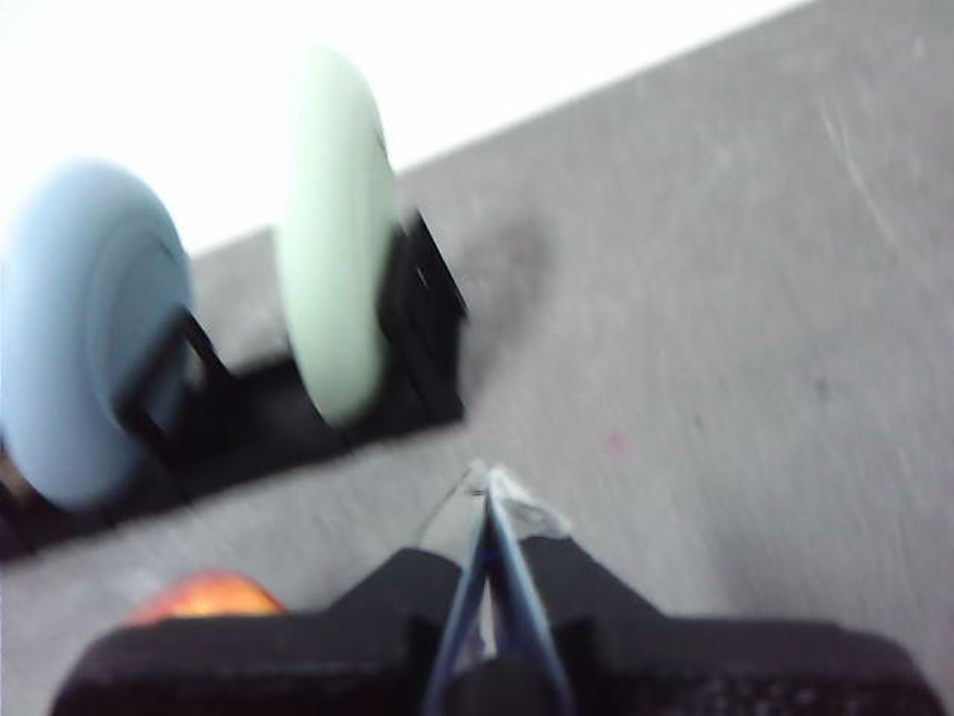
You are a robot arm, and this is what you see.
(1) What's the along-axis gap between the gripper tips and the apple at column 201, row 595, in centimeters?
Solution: 8.5 cm
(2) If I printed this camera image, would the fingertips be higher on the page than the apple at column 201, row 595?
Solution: yes
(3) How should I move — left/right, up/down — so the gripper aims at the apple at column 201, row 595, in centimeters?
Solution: 10.5 cm to the left, 10.0 cm down
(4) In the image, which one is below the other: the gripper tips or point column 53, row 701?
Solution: point column 53, row 701
